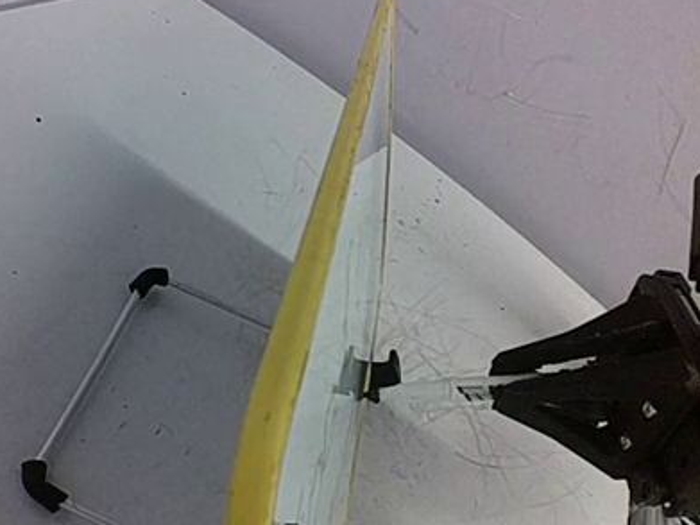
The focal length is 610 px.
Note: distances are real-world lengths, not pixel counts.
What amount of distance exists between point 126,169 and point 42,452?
225mm

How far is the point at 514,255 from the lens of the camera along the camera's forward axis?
0.633m

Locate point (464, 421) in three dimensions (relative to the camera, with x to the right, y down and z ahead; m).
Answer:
(0.081, 0.110, 0.413)

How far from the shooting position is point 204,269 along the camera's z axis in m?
0.381

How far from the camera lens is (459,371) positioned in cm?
44.8

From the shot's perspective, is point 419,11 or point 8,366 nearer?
point 8,366

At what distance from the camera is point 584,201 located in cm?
66.3

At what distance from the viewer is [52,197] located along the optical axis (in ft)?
1.154

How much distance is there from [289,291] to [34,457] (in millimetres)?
212

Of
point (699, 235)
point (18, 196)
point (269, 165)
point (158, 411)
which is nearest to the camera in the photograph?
point (699, 235)

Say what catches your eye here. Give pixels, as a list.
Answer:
- thin wire stand [85,389]

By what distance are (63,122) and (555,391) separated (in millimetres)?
372

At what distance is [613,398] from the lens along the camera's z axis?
225mm

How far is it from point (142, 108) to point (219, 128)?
0.069 m

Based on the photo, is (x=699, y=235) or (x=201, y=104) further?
(x=201, y=104)

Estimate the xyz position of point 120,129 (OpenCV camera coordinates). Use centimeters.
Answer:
(-17.2, -10.1, 43.3)

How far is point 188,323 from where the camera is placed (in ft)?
1.131

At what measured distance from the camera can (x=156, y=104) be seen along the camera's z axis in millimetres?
480
